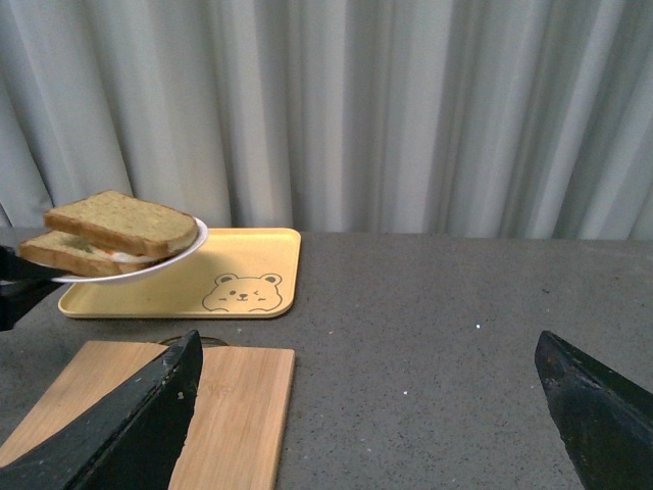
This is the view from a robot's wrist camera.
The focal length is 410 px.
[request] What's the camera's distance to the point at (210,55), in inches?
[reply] Roughly 23.9 in.
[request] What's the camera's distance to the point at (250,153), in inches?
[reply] Roughly 26.2 in.
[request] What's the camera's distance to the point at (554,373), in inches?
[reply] Roughly 3.6 in.
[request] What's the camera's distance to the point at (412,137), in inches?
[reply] Roughly 25.6 in.
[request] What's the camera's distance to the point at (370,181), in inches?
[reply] Roughly 28.2 in.
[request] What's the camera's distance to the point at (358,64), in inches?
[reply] Roughly 23.8 in.
